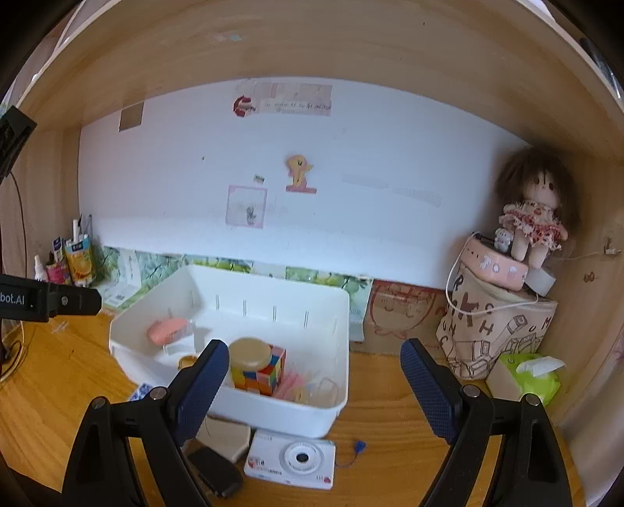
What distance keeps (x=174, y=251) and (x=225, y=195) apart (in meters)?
0.168

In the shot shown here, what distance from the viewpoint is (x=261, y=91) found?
310 millimetres

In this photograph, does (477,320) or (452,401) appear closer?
(452,401)

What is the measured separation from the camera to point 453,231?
380 mm

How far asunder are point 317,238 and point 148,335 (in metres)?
0.325

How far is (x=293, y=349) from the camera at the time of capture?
1.254ft

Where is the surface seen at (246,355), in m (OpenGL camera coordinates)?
(-0.081, -0.092, -0.262)

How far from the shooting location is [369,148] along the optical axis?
0.340 metres

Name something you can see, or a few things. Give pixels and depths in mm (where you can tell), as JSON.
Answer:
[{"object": "colour cube", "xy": [269, 374], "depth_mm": 258}, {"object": "doll", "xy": [532, 211]}, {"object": "wooden-lidded jar", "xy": [250, 351], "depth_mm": 268}, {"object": "green tissue pack", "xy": [527, 376]}, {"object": "patterned bag", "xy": [495, 332], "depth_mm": 288}]

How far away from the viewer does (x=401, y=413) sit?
27.8 centimetres

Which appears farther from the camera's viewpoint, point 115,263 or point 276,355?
point 115,263

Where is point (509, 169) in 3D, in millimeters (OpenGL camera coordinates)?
(337, 184, -285)

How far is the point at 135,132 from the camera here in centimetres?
33.8

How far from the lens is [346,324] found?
0.326 meters

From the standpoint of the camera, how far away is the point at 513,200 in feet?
0.973

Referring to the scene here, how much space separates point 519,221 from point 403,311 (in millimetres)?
279

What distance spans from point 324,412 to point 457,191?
395 millimetres

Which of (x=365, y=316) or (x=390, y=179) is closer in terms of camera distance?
(x=390, y=179)
